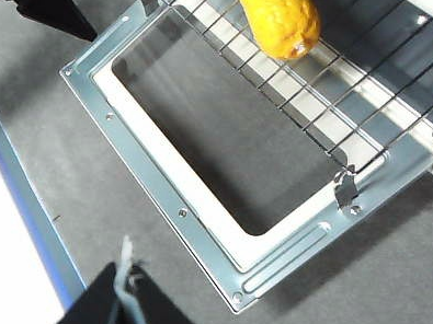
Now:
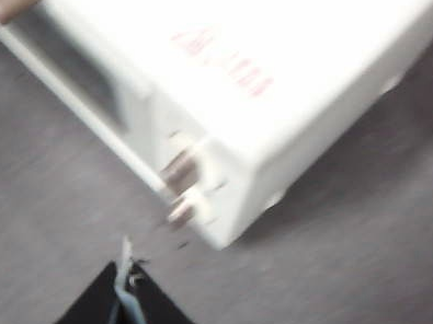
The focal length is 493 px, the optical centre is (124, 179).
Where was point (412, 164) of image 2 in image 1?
out of view
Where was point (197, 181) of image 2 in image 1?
out of view
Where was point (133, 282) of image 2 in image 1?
on the gripper
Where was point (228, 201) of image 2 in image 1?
out of view
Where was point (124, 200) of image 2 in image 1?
[379, 180]
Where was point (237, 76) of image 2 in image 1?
out of view
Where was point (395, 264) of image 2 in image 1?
out of view
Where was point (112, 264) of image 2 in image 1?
on the gripper
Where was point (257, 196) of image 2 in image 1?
out of view
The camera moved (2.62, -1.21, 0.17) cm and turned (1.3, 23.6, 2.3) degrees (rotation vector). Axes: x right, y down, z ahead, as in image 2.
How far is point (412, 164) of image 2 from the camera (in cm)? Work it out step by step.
Match in image 1: out of view, so can't triangulate
Estimated depth ≈ 38.8 cm
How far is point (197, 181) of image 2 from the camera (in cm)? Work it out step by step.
Match in image 1: out of view, so can't triangulate
Estimated depth ≈ 25.6 cm
